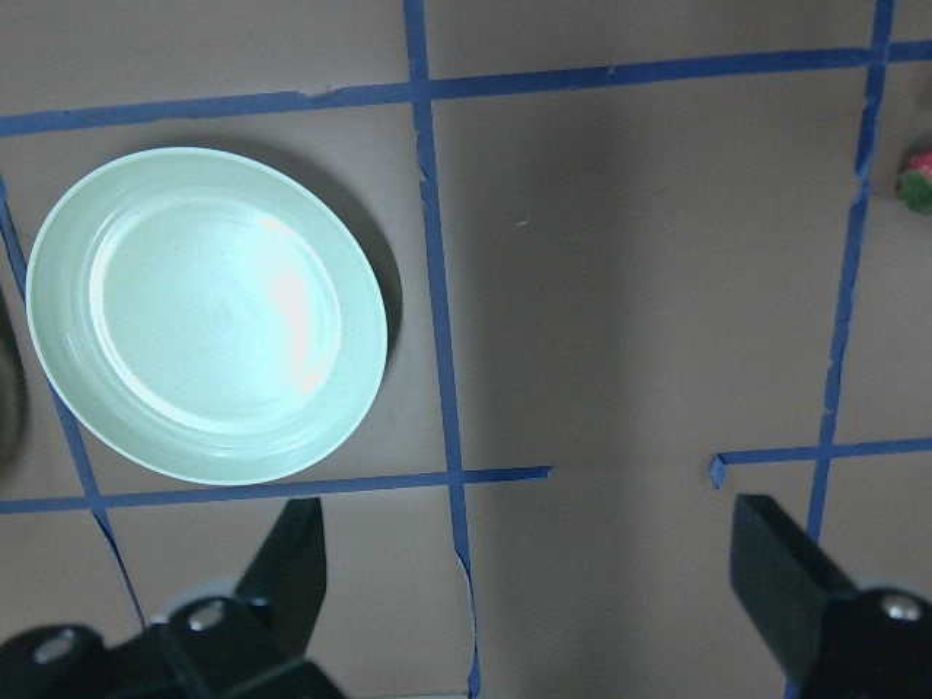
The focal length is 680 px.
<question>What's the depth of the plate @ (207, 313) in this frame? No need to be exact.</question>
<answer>39 cm</answer>
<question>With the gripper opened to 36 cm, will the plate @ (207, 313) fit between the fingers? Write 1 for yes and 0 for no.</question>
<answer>1</answer>
